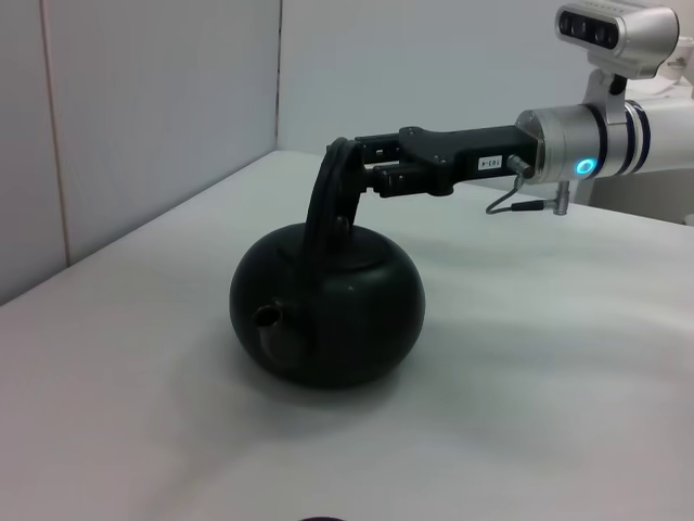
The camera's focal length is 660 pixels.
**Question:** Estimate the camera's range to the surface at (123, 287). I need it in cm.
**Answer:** ~52.8 centimetres

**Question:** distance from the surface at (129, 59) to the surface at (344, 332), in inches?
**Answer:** ~12.9 inches

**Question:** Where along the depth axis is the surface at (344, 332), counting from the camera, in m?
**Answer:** ~0.394 metres

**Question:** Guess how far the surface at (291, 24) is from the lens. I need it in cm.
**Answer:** ~81.3 centimetres

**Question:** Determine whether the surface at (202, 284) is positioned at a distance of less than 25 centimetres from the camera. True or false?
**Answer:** False

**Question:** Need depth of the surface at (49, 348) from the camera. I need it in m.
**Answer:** ~0.448 metres

